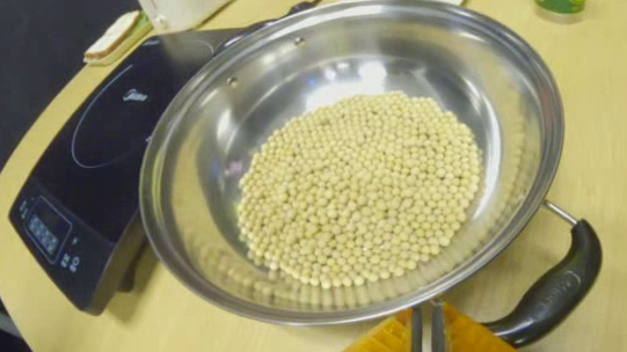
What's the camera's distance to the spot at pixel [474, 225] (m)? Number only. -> 0.192
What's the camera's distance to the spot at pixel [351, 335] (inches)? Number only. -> 7.9
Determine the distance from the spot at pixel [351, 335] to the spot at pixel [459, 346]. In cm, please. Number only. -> 10.7
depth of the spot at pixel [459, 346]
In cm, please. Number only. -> 10.6
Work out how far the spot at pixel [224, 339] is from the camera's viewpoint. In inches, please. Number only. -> 9.0
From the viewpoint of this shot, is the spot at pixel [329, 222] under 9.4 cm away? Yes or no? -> no
